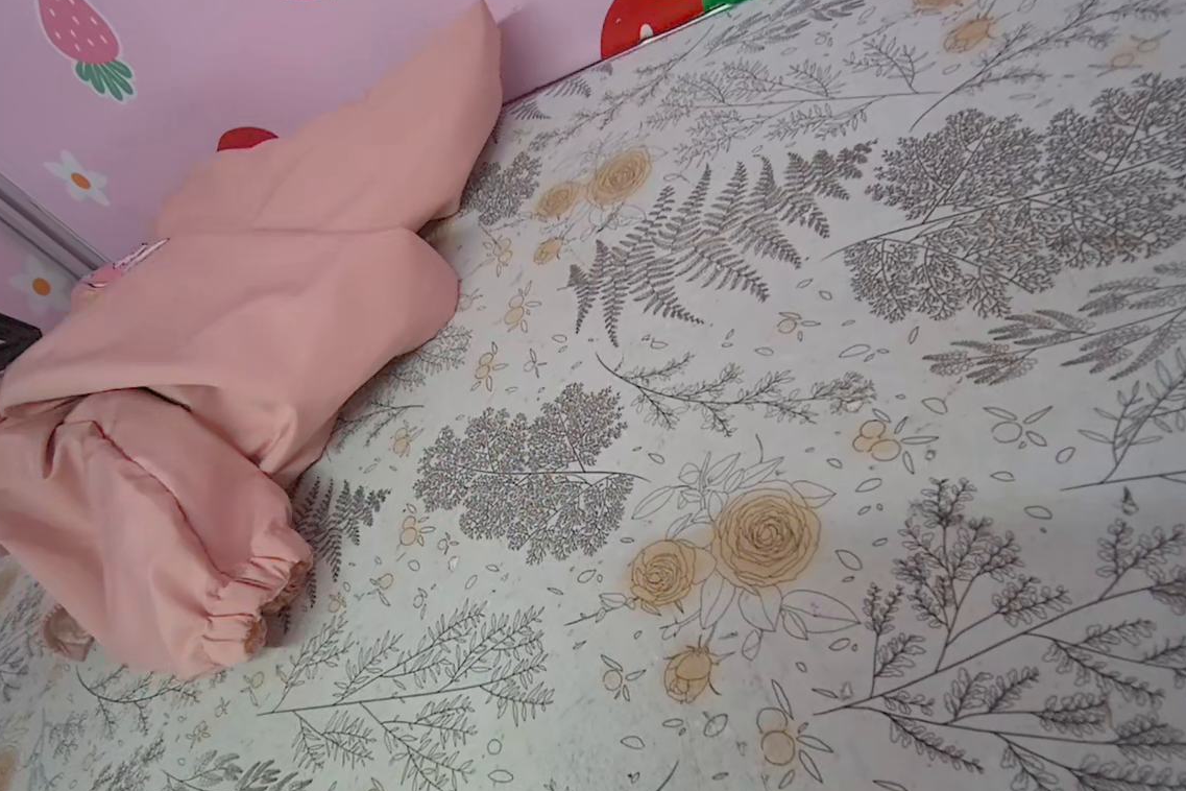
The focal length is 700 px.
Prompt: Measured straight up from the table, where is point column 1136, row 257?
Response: 0.000 m

